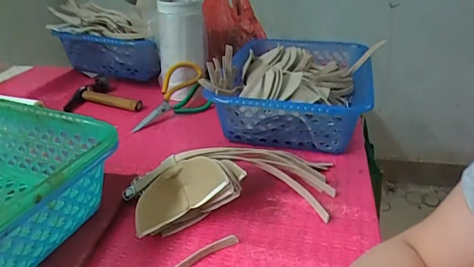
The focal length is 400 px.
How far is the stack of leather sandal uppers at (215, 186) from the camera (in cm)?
50.7
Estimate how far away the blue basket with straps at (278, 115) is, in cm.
71.9
